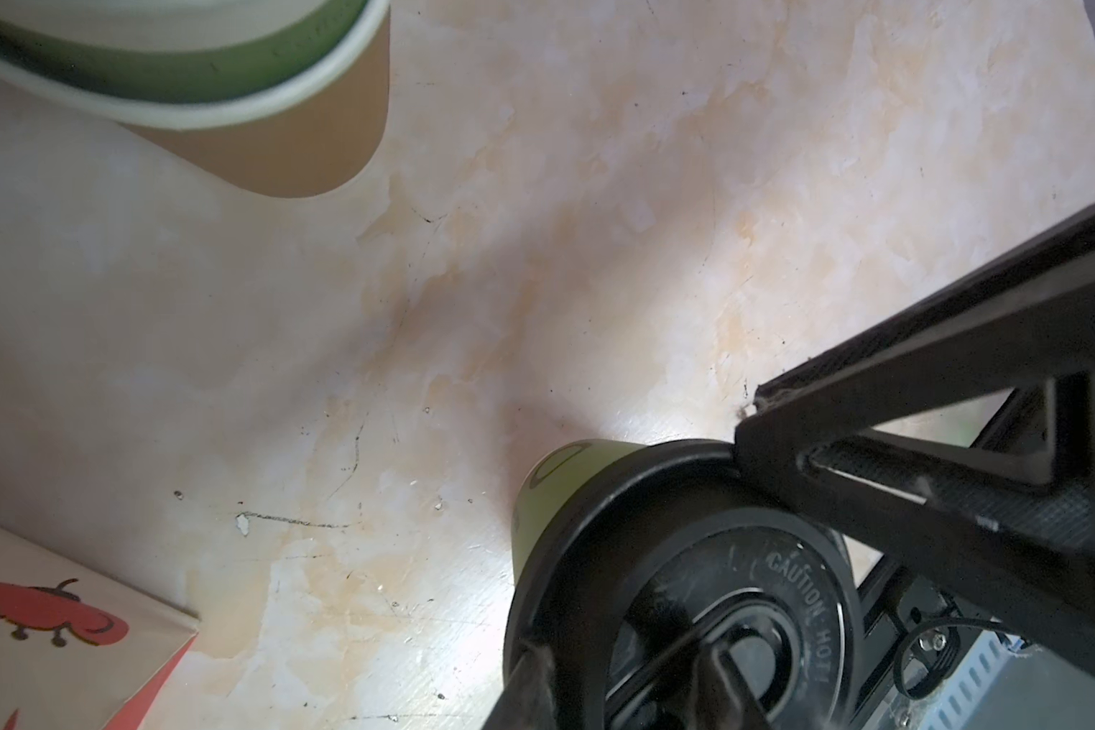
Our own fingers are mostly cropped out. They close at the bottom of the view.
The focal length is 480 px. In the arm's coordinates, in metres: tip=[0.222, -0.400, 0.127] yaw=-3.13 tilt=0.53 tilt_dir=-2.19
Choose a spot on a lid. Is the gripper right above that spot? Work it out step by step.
Lid: at (766, 591)
Where the gripper would land: (616, 683)
Error right in the picture ≈ 0.032 m
Error up in the picture ≈ 0.014 m
Picture right, in the arm's axes = (cos(yaw), sin(yaw)) = (cos(-3.13), sin(-3.13)) = (-1.000, -0.012)
Picture up, in the arm's axes = (-sin(yaw), cos(yaw)) = (0.012, -1.000)
Move = error right * picture right + error up * picture up = 0.032 * (-1.000, -0.012) + 0.014 * (0.012, -1.000) = (-0.032, -0.014) m
Goal = tip + move = (0.222, -0.400) + (-0.032, -0.014) = (0.190, -0.414) m
Length of the move = sqrt((-0.032)^2 + (-0.014)^2) = 0.035 m
Lined up (within 0.02 m)? 0.035 >= 0.02, so no
